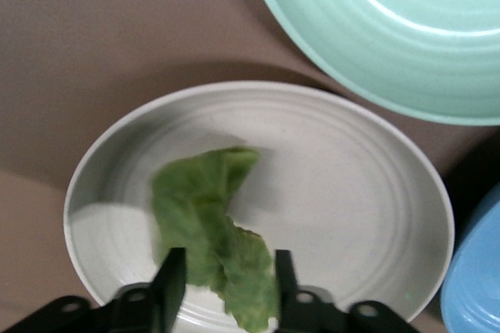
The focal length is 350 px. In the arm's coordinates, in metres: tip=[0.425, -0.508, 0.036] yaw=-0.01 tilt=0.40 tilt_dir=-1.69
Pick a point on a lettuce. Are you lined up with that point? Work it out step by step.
Lettuce: at (216, 237)
Going straight down, the gripper lands at: (230, 266)
Error right in the picture ≈ -0.007 m
Error up in the picture ≈ 0.014 m
Picture right, in the arm's axes = (cos(yaw), sin(yaw)) = (cos(-0.01), sin(-0.01)) = (1.000, -0.010)
Picture up, in the arm's axes = (-sin(yaw), cos(yaw)) = (0.010, 1.000)
Move = error right × picture right + error up × picture up = -0.007 × (1.000, -0.010) + 0.014 × (0.010, 1.000) = (-0.007, 0.014) m
Target = tip + move = (0.425, -0.508) + (-0.007, 0.014) = (0.418, -0.494) m
Length of the move = √((-0.007)² + 0.014²) = 0.016 m
Lined up (within 0.02 m)? 0.016 < 0.02, so yes
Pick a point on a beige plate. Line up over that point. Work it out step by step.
Beige plate: at (358, 187)
Going straight down, the gripper lands at: (230, 266)
Error right in the picture ≈ 0.063 m
Error up in the picture ≈ 0.030 m
Picture right, in the arm's axes = (cos(yaw), sin(yaw)) = (cos(-0.01), sin(-0.01)) = (1.000, -0.010)
Picture up, in the arm's axes = (-sin(yaw), cos(yaw)) = (0.010, 1.000)
Move = error right × picture right + error up × picture up = 0.063 × (1.000, -0.010) + 0.030 × (0.010, 1.000) = (0.063, 0.029) m
Target = tip + move = (0.425, -0.508) + (0.063, 0.029) = (0.488, -0.479) m
Length of the move = √(0.063² + 0.029²) = 0.069 m
Lined up to begin with (within 0.02 m)? 0.069 ≥ 0.02, so no
